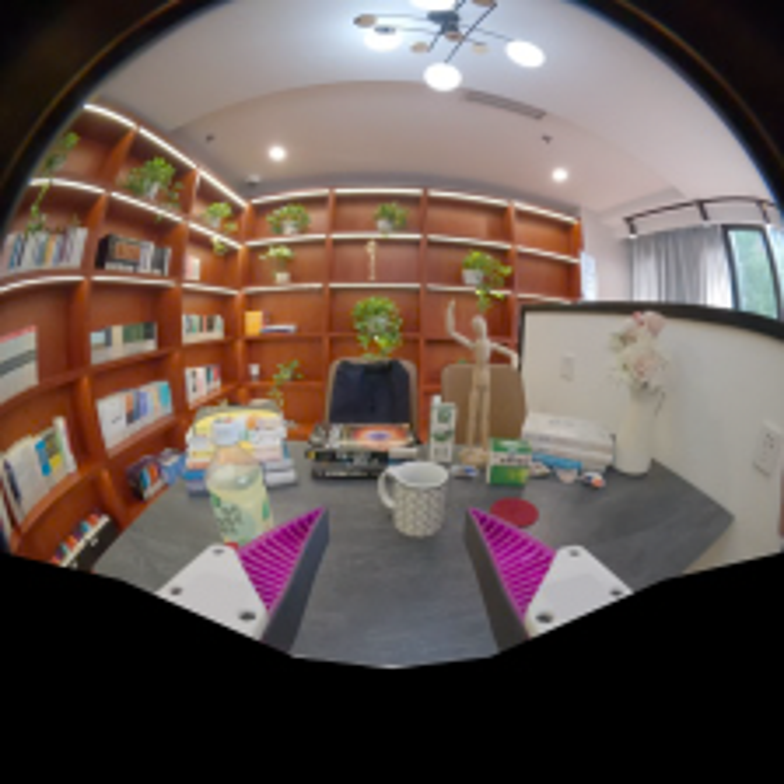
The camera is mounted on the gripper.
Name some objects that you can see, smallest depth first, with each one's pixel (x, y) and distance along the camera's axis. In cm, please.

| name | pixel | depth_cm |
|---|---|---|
| white patterned mug | [418, 498] | 40.9 |
| red round coaster | [519, 512] | 46.9 |
| white flower vase | [635, 435] | 52.9 |
| green box | [509, 463] | 55.8 |
| book | [568, 432] | 63.1 |
| wooden mannequin figure | [474, 453] | 67.4 |
| chair | [351, 397] | 125.1 |
| chair | [509, 407] | 130.2 |
| green potted plant | [218, 215] | 182.3 |
| green potted plant | [292, 218] | 222.6 |
| green potted plant | [390, 215] | 225.8 |
| green potted plant | [278, 253] | 232.5 |
| green potted plant | [481, 271] | 233.7 |
| green potted plant | [376, 323] | 241.3 |
| wooden bookshelf | [257, 285] | 242.4 |
| book | [253, 320] | 251.0 |
| green potted plant | [285, 372] | 260.5 |

